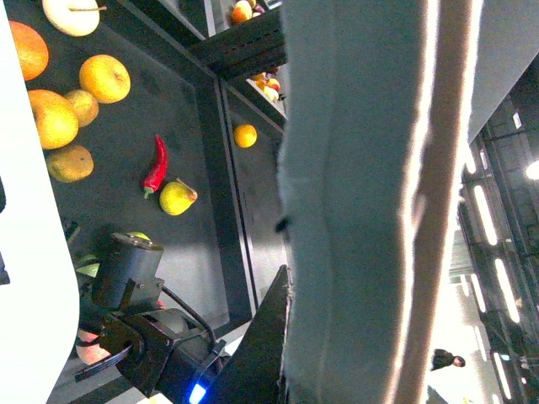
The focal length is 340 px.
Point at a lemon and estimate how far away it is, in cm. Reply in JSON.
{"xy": [246, 135], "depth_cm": 107.9}
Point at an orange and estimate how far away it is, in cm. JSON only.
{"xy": [32, 50], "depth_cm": 44.8}
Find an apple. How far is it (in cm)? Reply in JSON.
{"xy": [76, 17], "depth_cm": 54.6}
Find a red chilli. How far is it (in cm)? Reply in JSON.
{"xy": [152, 183], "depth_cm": 66.0}
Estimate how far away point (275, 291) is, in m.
0.093
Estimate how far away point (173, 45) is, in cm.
77.4
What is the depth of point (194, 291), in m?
0.739
